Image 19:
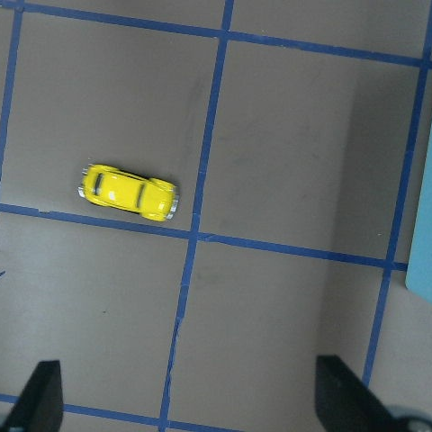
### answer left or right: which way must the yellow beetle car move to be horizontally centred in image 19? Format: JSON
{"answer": "right"}

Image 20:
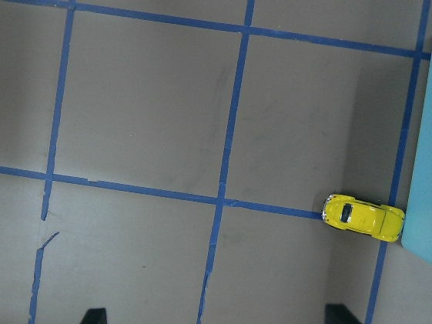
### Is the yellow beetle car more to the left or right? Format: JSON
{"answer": "right"}

